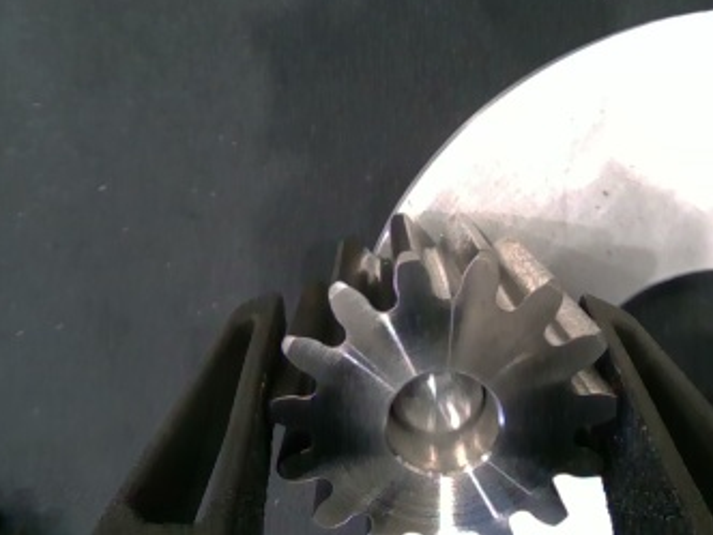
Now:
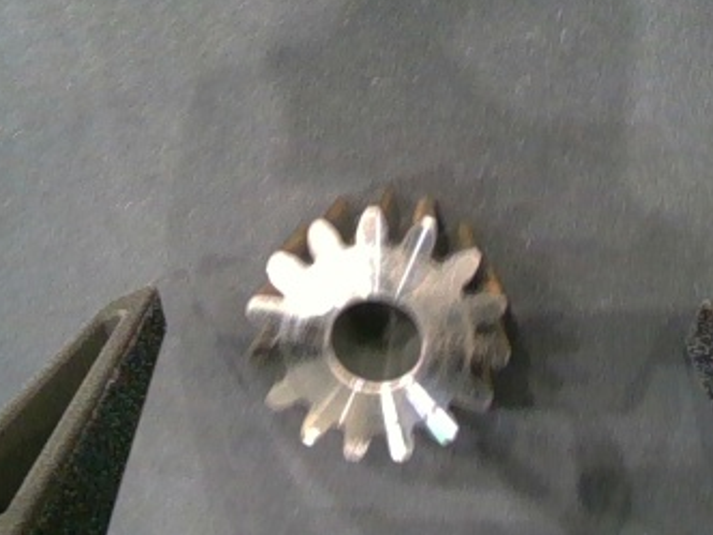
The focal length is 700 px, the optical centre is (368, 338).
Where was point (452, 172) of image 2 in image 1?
out of view
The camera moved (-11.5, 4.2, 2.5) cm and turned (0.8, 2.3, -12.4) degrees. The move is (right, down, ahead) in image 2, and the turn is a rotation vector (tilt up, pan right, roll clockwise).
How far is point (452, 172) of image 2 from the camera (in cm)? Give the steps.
Same point in image 1: out of view, so can't triangulate
Depth ≈ 12.5 cm
